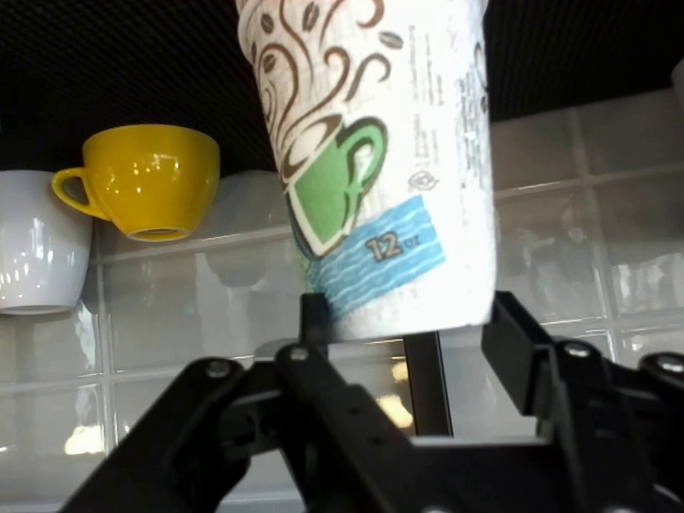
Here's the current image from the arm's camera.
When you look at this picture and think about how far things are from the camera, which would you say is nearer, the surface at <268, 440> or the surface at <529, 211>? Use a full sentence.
Comparing the surface at <268, 440> and the surface at <529, 211>, the smaller distance from the camera belongs to the surface at <268, 440>.
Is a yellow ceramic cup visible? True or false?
true
